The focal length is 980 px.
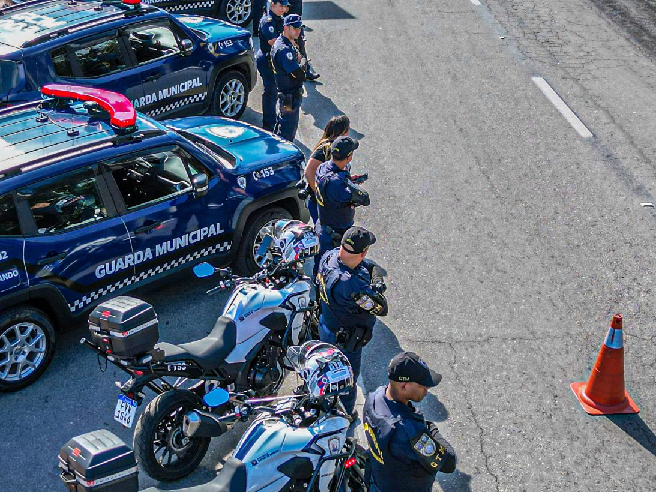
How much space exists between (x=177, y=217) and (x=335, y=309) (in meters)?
1.97

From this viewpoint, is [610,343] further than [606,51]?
No

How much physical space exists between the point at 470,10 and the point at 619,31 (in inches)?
95.1

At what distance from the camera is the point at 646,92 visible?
1385 cm

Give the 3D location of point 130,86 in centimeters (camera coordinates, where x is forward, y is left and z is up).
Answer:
(1052, 216, 174)

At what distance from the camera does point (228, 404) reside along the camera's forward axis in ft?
22.0

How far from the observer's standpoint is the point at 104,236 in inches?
304

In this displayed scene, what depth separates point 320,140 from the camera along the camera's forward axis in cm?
1163

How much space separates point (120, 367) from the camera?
6.59 metres

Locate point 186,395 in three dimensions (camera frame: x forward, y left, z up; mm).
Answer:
(6568, 951, -989)

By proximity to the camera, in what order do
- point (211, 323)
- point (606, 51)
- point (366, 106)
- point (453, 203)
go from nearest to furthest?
point (211, 323) < point (453, 203) < point (366, 106) < point (606, 51)

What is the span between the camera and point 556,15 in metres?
16.9

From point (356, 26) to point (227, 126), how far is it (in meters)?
6.77

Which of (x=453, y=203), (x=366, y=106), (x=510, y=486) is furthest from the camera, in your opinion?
(x=366, y=106)

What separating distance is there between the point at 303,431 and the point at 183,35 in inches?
253

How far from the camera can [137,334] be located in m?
6.39

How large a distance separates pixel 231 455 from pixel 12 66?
5.39m

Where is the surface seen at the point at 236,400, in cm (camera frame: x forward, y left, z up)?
(675, 63, -105)

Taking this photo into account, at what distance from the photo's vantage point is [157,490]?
212 inches

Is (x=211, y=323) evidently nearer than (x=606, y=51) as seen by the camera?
Yes

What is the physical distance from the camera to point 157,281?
8228mm

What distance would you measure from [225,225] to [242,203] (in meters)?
0.25

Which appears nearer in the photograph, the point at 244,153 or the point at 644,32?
the point at 244,153
